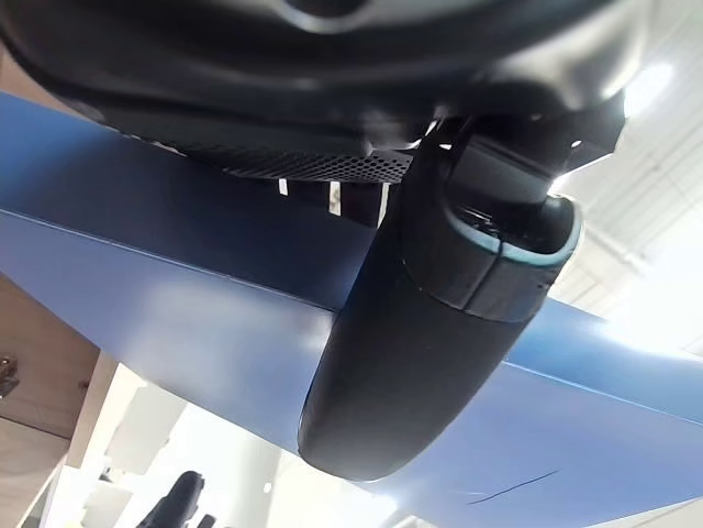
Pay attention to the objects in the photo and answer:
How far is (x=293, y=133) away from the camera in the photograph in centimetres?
5.7

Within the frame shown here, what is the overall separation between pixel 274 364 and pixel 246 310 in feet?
0.093

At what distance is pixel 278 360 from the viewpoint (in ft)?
0.392

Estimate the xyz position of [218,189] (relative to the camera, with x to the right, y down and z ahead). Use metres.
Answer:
(-0.045, -0.029, 0.103)

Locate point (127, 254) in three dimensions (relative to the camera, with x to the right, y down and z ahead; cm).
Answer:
(-7.3, -0.9, 10.2)

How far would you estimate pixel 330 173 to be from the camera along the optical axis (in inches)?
3.55

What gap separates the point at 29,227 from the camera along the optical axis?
0.327ft

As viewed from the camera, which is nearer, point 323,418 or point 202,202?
point 323,418

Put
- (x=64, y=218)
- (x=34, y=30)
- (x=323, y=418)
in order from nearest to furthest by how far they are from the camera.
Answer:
(x=34, y=30)
(x=323, y=418)
(x=64, y=218)

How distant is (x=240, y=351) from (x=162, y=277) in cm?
3.8

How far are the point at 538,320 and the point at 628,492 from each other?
0.409ft

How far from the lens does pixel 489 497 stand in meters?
0.193

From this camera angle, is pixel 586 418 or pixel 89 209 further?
pixel 586 418

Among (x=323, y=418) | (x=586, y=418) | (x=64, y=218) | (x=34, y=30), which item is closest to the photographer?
(x=34, y=30)

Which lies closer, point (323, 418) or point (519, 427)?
point (323, 418)

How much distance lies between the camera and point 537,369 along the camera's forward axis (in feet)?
0.353

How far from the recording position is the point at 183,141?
2.38 inches

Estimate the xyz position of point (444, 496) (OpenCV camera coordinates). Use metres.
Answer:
(0.050, 0.133, 0.204)

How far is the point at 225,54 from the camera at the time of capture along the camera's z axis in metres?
0.040

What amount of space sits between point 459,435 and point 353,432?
0.088 m

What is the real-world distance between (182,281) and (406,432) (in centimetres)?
8.0

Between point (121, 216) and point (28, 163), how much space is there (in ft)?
0.113

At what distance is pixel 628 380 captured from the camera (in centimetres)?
11.5
